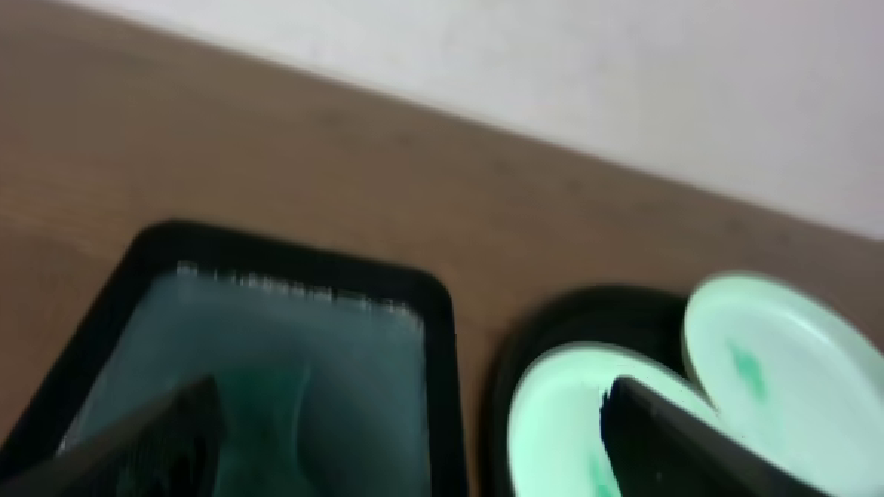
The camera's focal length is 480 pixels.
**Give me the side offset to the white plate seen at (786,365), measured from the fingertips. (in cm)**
30.5 to the right

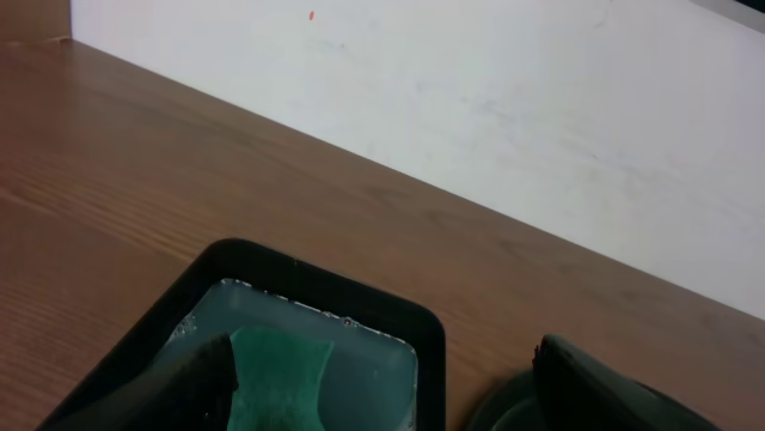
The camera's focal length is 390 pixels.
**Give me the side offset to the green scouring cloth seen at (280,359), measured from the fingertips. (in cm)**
7.2 to the left

